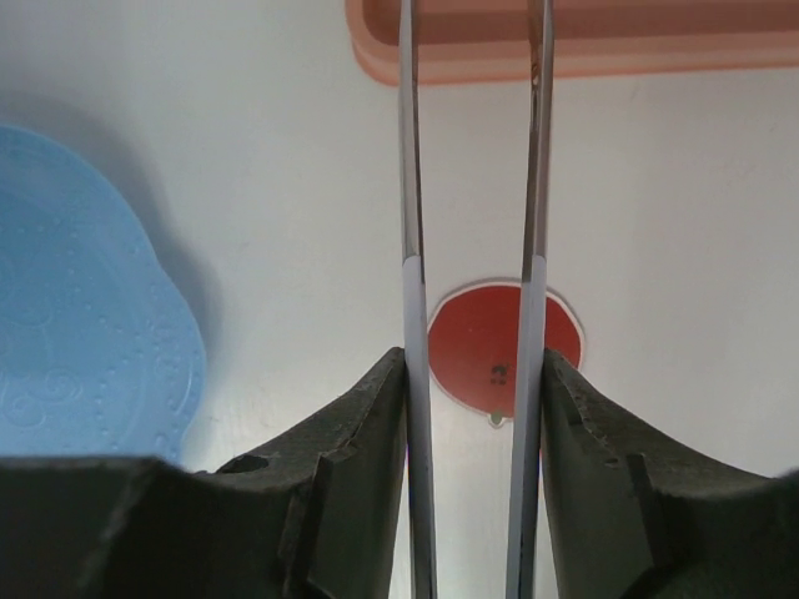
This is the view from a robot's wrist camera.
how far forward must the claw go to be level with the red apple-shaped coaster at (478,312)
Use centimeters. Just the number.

9.7

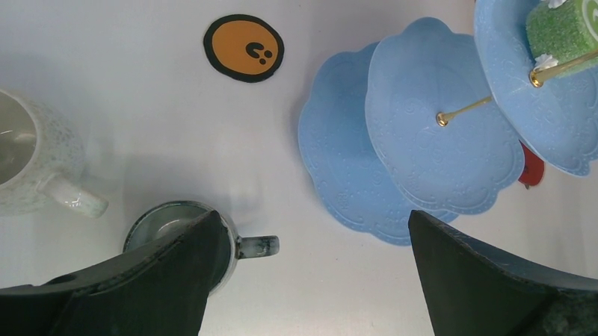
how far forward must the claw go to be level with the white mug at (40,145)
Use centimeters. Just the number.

7.5

